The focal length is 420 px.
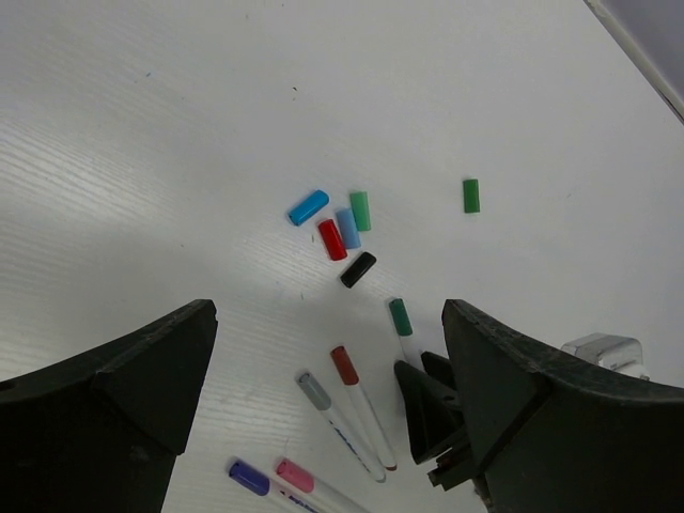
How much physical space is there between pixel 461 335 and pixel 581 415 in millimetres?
66

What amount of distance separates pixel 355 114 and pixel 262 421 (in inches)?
9.35

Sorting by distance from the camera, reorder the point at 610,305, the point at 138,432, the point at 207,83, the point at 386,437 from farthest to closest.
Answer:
the point at 610,305, the point at 386,437, the point at 207,83, the point at 138,432

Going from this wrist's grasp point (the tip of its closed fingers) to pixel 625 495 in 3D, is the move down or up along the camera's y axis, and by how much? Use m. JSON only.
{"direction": "down", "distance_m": 0.018}

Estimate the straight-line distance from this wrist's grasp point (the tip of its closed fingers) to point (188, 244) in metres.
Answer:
0.15

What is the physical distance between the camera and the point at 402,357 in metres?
0.35

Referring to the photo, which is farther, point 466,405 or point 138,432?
point 466,405

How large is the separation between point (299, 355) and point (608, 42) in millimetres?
479

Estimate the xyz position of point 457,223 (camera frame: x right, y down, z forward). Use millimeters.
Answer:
(101, -35, 374)

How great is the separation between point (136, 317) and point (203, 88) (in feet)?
0.49

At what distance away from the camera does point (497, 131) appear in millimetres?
390

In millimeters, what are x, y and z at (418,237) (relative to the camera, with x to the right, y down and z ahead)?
(62, -21, 354)

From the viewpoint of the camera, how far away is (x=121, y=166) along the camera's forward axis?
24.7cm

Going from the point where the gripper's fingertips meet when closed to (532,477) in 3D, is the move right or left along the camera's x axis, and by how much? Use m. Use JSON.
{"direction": "right", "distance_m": 0.043}

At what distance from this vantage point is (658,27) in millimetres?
471

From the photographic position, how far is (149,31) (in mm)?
248

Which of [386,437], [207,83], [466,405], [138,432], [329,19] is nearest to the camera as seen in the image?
[138,432]

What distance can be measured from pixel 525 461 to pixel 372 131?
0.920ft

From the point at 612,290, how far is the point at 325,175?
0.40 m

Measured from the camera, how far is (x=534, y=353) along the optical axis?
9.2cm

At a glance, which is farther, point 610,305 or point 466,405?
point 610,305

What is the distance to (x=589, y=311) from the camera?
47.8cm

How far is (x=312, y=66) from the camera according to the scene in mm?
299

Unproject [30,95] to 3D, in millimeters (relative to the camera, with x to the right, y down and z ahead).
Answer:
(-170, -90, 224)

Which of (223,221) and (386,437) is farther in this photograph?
(386,437)

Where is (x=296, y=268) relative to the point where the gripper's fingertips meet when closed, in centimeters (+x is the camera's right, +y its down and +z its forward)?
(-2.9, -1.2, 15.5)

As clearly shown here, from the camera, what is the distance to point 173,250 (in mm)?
264
